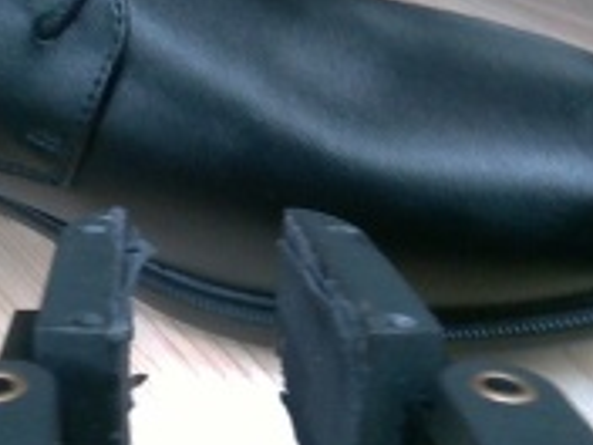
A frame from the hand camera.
Work out how far pixel (x=325, y=426) is from the camera's viewpoint. Give it in cm.
8.4 cm
Depth reading at pixel (x=513, y=443)? Give it in cm.
6.6 cm
distance camera pixel (x=470, y=5)
Give it in cm.
24.9 cm
How far do you reckon pixel (x=267, y=210) is from pixel (x=470, y=5)? Give it in cm.
13.9 cm
Checking: how far is pixel (x=315, y=48) from my camera right now? Give it in cm.
14.4 cm
Say the depth of pixel (x=267, y=210). Give it in cm.
14.2 cm
